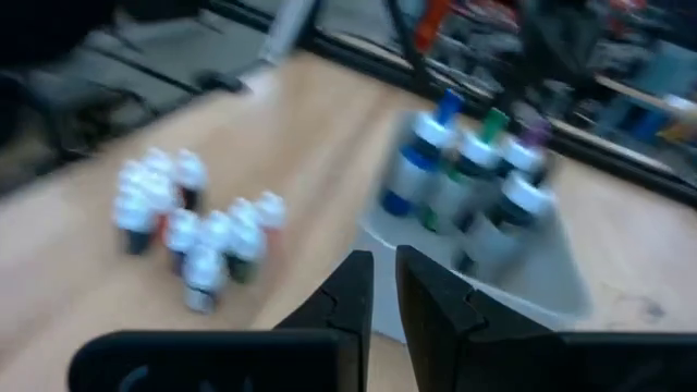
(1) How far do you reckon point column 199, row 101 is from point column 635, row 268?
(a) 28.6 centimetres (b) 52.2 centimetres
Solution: b
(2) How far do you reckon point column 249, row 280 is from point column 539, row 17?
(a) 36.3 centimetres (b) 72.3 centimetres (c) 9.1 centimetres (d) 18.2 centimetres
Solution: a
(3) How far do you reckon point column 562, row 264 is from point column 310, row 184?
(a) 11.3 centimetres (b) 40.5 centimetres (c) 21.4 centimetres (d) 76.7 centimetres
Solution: c
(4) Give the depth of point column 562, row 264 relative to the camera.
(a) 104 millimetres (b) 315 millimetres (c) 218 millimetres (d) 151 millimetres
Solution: c
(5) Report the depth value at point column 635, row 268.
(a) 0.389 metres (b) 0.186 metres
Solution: a
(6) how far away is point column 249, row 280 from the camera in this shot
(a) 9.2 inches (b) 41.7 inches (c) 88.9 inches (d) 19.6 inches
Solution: a
